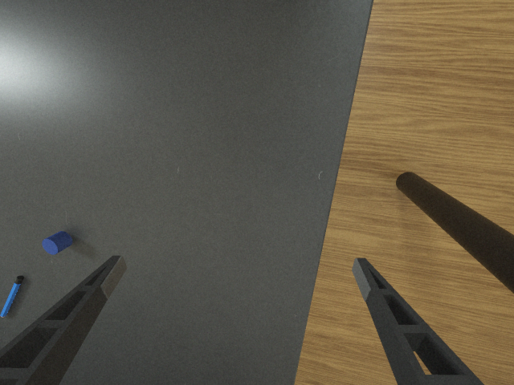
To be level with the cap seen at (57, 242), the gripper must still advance 7 inches.
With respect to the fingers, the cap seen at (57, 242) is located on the left.
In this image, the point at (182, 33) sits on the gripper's left.
